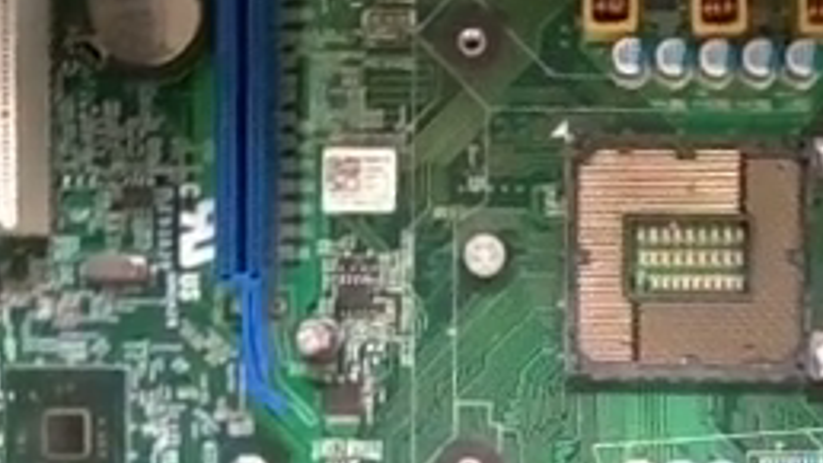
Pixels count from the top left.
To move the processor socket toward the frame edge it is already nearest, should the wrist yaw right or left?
left

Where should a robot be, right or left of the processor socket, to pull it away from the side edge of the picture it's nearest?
left

